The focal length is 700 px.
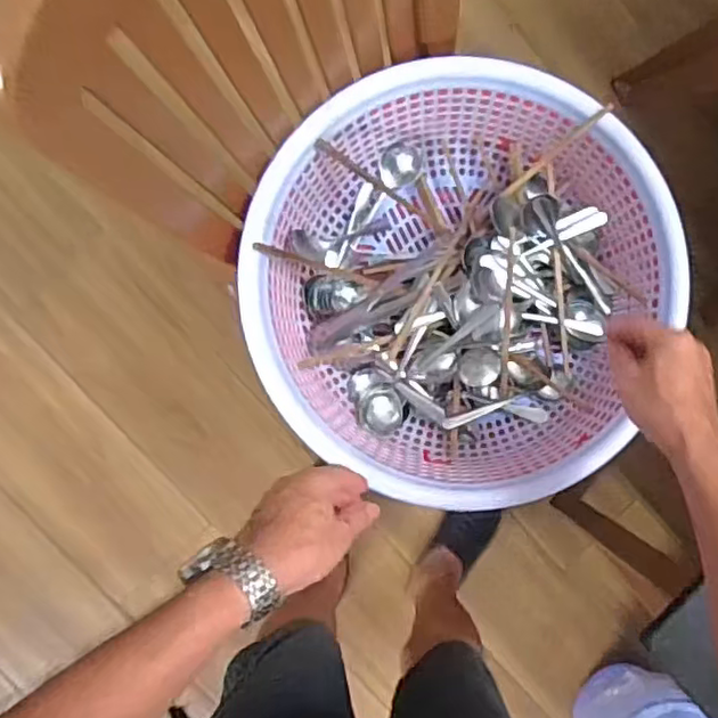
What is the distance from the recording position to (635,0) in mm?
1294

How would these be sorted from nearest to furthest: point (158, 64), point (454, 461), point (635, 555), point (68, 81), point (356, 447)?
point (68, 81) < point (158, 64) < point (356, 447) < point (454, 461) < point (635, 555)

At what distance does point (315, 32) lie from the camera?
615mm

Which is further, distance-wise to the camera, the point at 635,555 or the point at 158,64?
the point at 635,555

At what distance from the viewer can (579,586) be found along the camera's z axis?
1.188m

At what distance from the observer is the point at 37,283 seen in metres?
1.278

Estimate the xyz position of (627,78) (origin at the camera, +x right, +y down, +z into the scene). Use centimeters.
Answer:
(48.6, -50.0, 118.2)

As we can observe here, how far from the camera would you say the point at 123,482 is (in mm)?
1210

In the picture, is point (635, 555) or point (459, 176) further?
point (635, 555)

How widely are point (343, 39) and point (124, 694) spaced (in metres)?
0.537

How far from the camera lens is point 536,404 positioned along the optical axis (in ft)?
2.536

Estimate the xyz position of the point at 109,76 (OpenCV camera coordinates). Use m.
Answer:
(-0.153, -0.183, 0.500)

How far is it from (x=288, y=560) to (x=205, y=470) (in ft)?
2.557

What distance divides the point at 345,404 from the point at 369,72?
341 millimetres

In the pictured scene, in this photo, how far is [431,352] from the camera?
0.776 metres

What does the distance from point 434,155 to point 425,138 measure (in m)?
0.022

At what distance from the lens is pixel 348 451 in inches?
26.36

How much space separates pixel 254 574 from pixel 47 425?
87.1 centimetres

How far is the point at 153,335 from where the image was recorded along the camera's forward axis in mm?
1253

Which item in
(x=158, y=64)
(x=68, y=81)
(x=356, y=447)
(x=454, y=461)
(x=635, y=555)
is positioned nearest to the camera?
(x=68, y=81)

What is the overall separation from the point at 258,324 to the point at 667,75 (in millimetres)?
896

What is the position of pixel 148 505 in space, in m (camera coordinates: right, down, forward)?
(-0.317, 0.237, 1.212)
